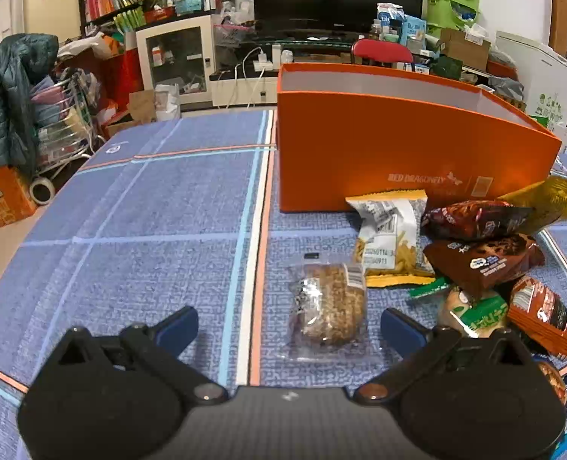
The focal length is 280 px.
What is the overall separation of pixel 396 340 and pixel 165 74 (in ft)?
6.006

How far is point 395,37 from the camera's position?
1.187m

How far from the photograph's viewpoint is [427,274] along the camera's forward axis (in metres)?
0.179

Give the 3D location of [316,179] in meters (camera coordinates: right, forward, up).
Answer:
(0.025, 0.216, 0.039)

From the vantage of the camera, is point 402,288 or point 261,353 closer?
point 261,353

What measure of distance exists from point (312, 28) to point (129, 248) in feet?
5.601

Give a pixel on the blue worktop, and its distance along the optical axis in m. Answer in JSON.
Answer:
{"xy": [151, 225], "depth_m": 0.238}

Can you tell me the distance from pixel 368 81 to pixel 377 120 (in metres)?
0.172

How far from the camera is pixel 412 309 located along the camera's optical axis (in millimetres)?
165

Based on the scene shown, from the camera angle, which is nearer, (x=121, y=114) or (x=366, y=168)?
(x=366, y=168)

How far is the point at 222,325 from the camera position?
163 millimetres

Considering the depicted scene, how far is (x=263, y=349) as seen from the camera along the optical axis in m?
0.151

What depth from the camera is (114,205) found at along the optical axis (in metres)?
0.265

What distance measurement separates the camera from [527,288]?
126 mm

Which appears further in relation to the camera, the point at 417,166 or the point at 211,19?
the point at 211,19

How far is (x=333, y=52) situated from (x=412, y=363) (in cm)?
167.0

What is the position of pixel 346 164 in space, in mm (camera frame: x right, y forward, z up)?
(47, 206, 50)

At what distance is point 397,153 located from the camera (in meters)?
0.196

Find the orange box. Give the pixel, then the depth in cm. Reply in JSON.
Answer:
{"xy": [397, 149], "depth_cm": 19.4}
